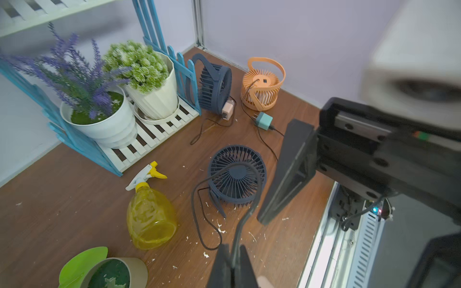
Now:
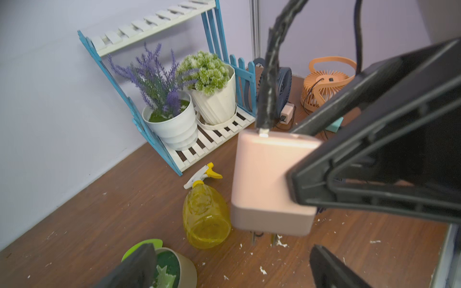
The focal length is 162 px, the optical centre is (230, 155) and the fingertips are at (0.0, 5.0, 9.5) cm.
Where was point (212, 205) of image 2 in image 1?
[157, 211]
